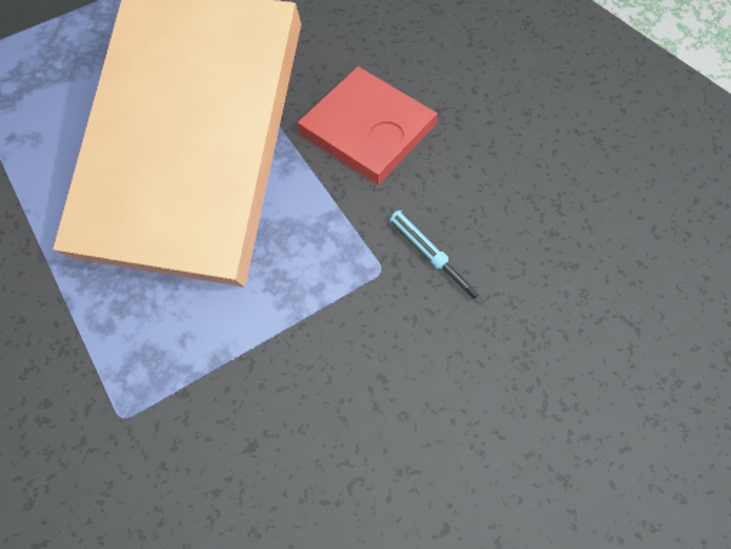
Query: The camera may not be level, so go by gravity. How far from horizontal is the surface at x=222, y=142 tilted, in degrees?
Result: about 16 degrees
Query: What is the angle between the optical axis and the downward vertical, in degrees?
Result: about 27 degrees
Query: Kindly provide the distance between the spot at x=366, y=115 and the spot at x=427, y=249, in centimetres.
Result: about 16.0 centimeters
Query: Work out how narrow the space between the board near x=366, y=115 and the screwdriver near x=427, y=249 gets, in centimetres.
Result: about 4.0 centimeters
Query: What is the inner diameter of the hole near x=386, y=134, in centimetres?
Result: about 3.3 centimeters
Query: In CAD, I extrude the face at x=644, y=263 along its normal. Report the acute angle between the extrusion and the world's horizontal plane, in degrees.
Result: about 90 degrees
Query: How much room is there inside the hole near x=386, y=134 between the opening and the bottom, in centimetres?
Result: about 0.3 centimeters
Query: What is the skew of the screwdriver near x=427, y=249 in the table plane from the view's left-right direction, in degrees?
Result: about 51 degrees
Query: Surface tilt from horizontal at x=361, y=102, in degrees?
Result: about 0 degrees
